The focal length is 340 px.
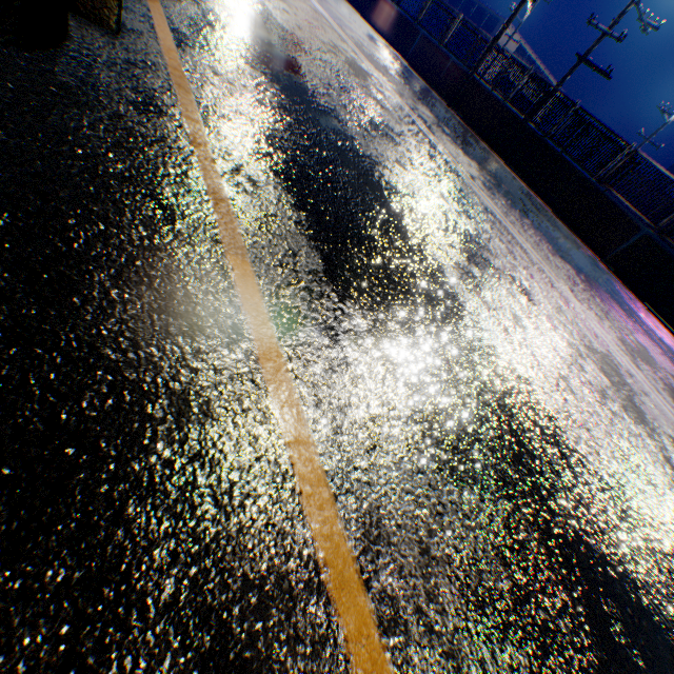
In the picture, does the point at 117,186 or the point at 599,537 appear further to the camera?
the point at 599,537

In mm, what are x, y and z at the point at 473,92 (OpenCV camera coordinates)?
(5760, -10342, 14234)

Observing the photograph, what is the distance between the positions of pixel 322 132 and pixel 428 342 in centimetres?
292

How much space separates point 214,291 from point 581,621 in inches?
93.7

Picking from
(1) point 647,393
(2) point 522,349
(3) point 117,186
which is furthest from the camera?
(1) point 647,393

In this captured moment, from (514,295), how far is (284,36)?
5809 mm

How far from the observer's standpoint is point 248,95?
3316 millimetres

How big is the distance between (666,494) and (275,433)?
372 centimetres

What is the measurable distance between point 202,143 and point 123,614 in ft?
8.42

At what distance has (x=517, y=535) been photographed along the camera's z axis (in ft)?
5.69

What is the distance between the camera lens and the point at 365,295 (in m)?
2.31

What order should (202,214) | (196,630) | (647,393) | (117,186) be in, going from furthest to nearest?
(647,393) → (202,214) → (117,186) → (196,630)

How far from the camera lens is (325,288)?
212 centimetres

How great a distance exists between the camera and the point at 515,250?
217 inches

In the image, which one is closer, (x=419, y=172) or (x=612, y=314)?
(x=419, y=172)

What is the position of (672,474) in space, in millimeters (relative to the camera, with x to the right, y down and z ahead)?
(3346, 1371, 3361)

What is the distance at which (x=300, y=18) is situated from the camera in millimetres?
7789

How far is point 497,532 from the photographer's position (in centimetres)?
167

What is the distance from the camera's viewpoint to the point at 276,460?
4.24 feet

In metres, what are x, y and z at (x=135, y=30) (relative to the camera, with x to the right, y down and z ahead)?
(-1.70, -2.59, 2.84)

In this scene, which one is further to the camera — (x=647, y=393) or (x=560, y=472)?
(x=647, y=393)

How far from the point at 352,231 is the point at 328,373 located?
152 centimetres

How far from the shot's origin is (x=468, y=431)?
2.03m
